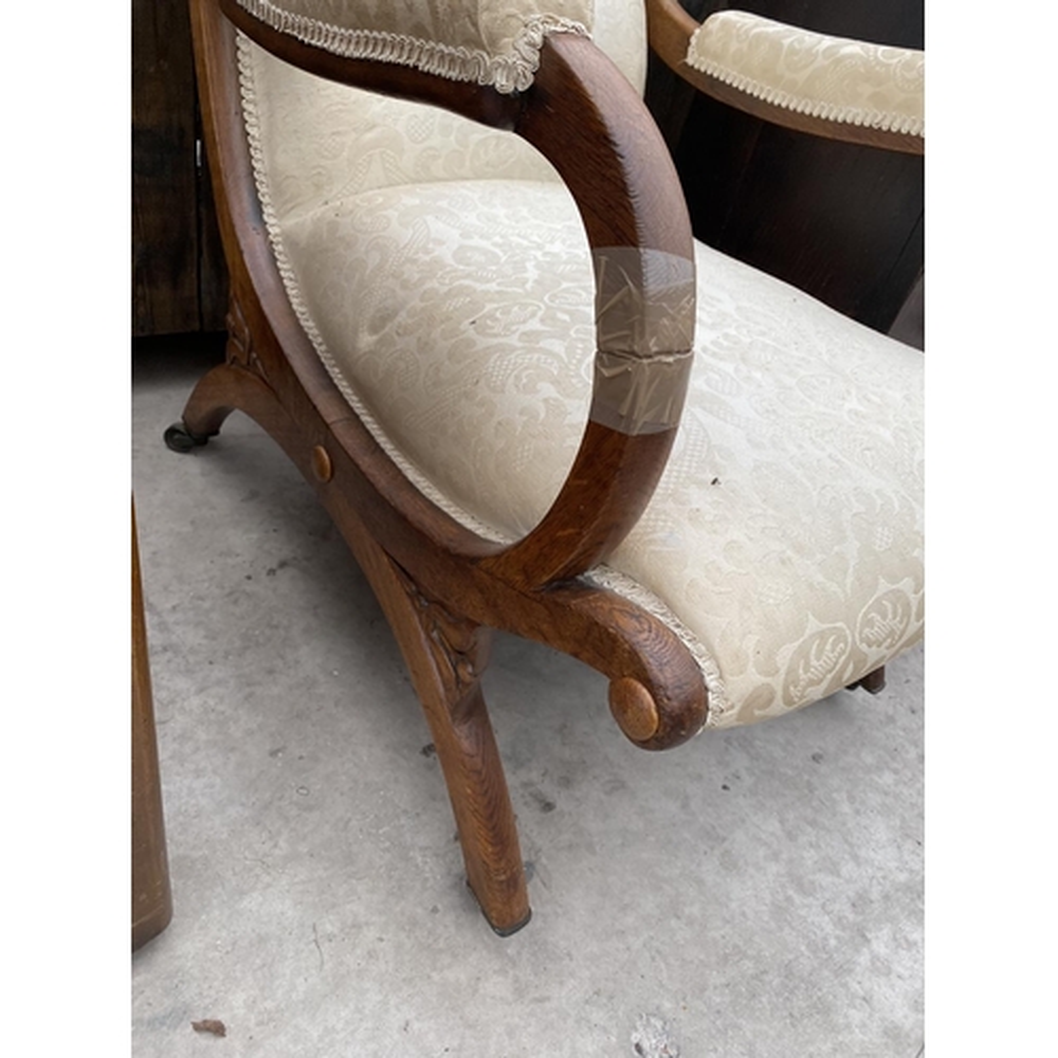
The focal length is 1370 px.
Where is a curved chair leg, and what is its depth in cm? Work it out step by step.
Pixel: (460, 733)
Edge pixels: (367, 538), (519, 927)
Apparent size = sqrt((519 - 367)^2 + (927 - 538)^2) = 418 px
True size ≈ 33.9 cm
Depth = focal length * true size / apparent size = 1370 * 33.9 / 418 = 111.1 cm
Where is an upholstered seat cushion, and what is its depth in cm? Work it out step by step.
Pixel: (515, 415)
Edge pixels: (261, 193), (921, 599)
Apparent size = sqrt((921 - 261)^2 + (599 - 193)^2) = 775 px
True size ≈ 55.3 cm
Depth = focal length * true size / apparent size = 1370 * 55.3 / 775 = 97.8 cm
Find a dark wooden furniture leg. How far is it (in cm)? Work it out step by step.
Pixel: (144, 790)
Edge pixels: (132, 532), (149, 938)
Apparent size = sqrt((149 - 132)^2 + (938 - 532)^2) = 406 px
True size ≈ 29.0 cm
Depth = focal length * true size / apparent size = 1370 * 29.0 / 406 = 97.9 cm
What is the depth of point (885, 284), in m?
1.573
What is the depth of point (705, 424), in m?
0.943
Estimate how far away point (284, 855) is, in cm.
113.5
